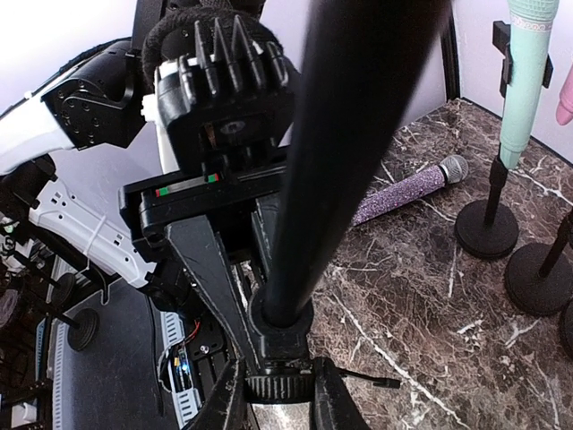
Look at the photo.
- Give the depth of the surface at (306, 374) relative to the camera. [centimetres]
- 7.9 centimetres
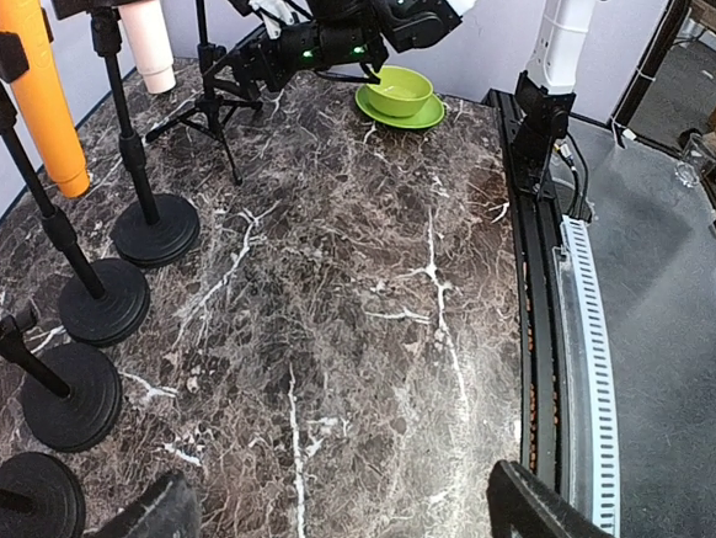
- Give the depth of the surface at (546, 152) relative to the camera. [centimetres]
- 59.8 centimetres
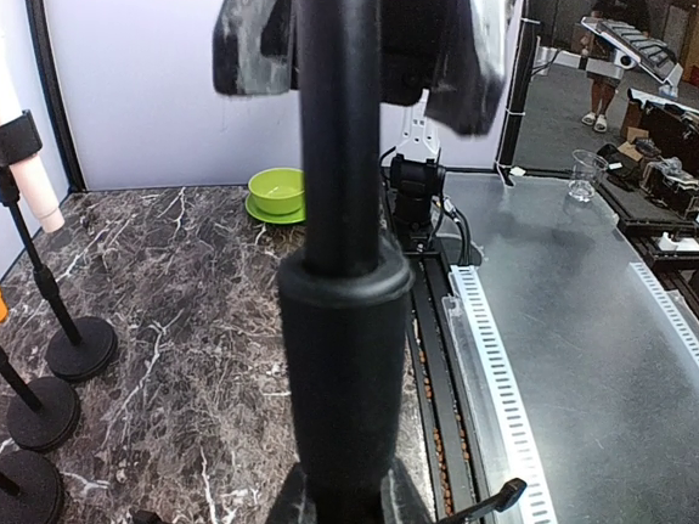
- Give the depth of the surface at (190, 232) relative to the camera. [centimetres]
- 69.9 centimetres
